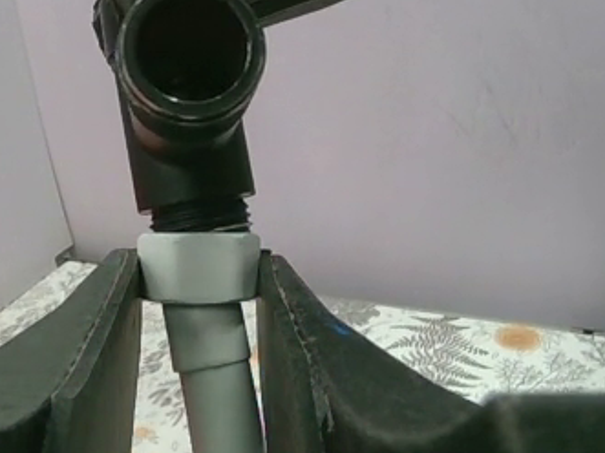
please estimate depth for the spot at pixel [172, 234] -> 131mm
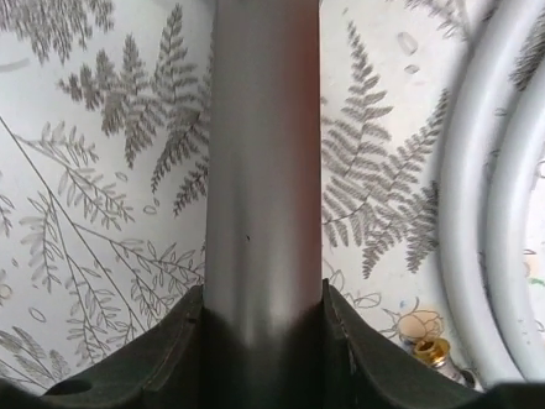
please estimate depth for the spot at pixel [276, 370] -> 115mm
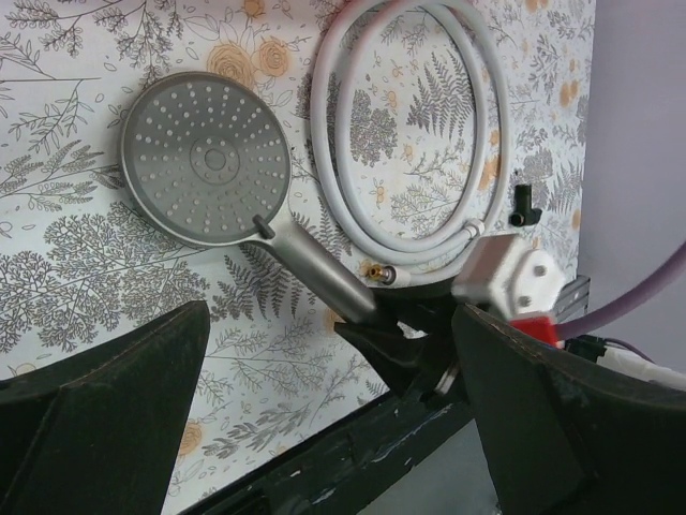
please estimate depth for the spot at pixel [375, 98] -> 411mm
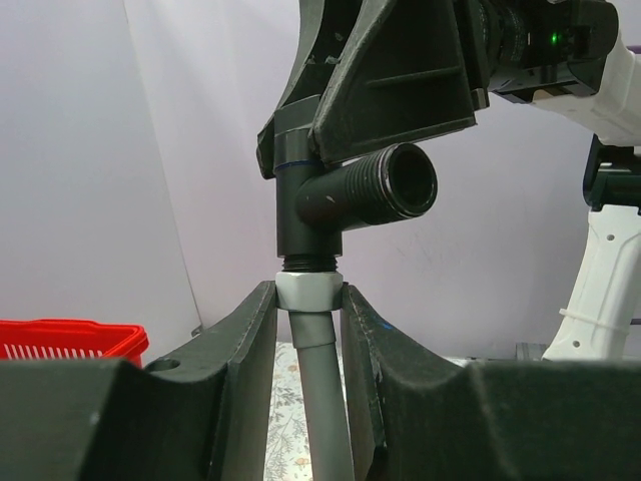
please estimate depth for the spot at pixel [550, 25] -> 245mm
